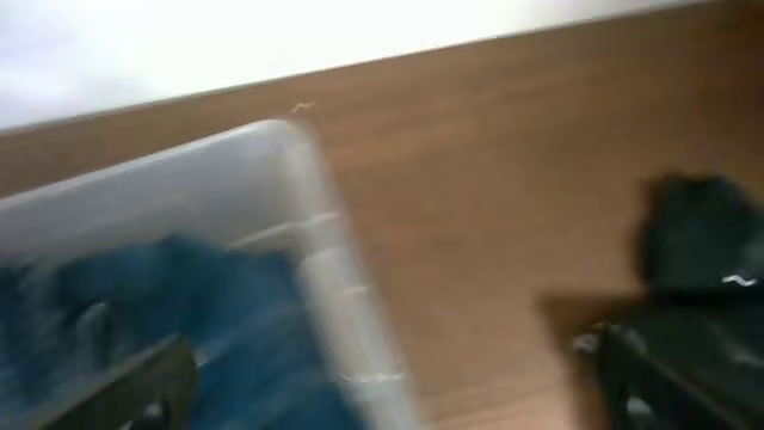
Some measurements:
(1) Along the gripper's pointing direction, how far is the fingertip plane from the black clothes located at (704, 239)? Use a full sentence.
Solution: To be level with the black clothes located at (704, 239), the gripper must still advance 10.0 in.
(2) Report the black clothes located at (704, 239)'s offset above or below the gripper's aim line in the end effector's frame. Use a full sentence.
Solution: The TCP, moving up or down in the gripper's frame to center on the black clothes located at (704, 239), needs to go 4.1 in down.
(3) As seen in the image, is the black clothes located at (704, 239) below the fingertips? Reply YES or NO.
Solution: NO.
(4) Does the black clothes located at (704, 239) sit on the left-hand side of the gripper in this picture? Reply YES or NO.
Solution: NO.
